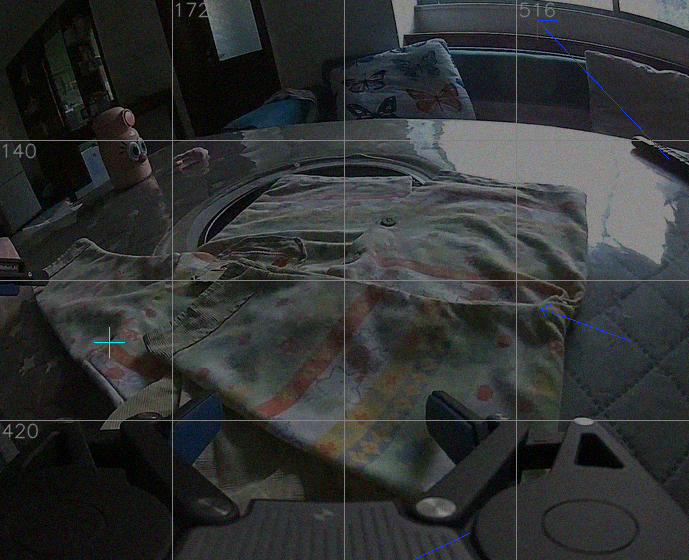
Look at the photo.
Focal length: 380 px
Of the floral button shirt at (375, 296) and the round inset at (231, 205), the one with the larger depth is the round inset.
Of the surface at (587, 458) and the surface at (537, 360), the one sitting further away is the surface at (537, 360).
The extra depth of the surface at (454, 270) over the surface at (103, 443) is 178 mm.
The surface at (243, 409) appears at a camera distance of 167 mm.
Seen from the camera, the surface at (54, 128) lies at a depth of 3253 mm.
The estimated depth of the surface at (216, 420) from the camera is 119 mm.
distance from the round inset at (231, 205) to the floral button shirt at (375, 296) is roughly 271 mm
